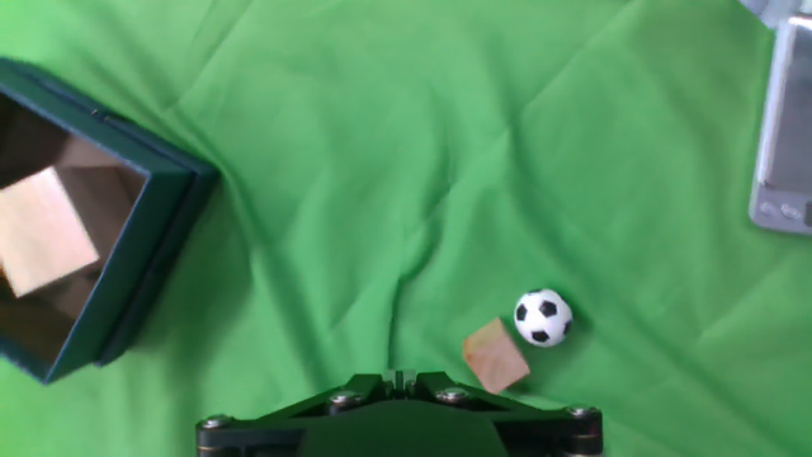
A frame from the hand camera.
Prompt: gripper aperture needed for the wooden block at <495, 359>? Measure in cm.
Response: 3.0 cm

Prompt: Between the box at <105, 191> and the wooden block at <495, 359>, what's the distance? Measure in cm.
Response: Roughly 26.9 cm in a straight line.

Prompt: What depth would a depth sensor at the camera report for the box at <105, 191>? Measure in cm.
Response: The box at <105, 191> sits about 36.8 cm away.

